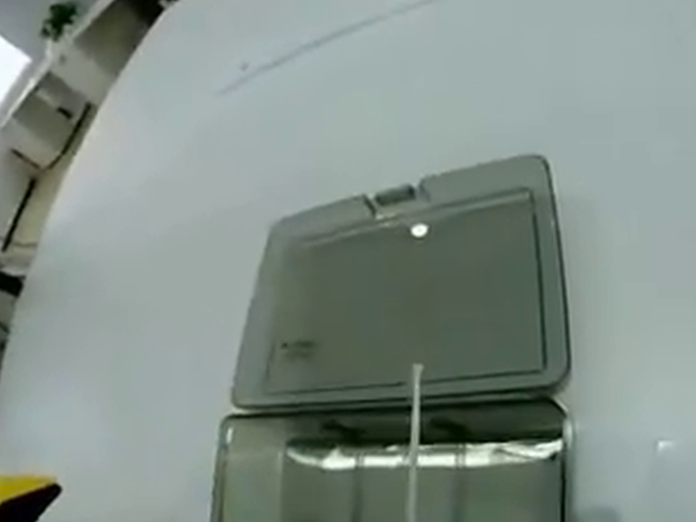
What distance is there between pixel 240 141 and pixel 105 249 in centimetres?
21.4

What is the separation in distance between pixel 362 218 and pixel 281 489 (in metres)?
0.152

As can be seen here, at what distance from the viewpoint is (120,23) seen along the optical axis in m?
3.347

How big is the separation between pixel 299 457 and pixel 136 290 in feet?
0.855

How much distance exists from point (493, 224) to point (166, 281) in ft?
0.939

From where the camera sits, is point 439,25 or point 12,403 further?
point 12,403

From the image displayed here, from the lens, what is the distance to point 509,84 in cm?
28.8

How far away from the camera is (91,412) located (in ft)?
1.246

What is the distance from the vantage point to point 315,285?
254 millimetres

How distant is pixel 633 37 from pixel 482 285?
8.55 inches

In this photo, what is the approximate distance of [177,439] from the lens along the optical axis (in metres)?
0.300

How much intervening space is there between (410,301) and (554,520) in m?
0.117

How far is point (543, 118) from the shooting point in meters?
0.260

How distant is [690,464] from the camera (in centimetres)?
13.9

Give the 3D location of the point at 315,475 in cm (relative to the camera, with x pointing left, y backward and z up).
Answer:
(1.9, -22.7, -10.9)

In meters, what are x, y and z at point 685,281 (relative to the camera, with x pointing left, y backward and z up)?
(-0.149, -0.174, -0.003)

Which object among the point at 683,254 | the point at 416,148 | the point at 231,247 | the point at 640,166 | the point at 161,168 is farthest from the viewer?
the point at 161,168

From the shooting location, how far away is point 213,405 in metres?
0.293

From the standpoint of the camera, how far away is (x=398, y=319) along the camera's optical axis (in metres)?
0.217

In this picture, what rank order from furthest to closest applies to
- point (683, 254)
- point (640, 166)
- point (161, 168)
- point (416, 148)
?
point (161, 168), point (416, 148), point (640, 166), point (683, 254)

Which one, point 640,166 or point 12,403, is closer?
point 640,166

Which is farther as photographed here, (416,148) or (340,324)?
(416,148)

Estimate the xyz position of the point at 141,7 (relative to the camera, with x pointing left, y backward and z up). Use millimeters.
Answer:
(1844, -3509, 2282)
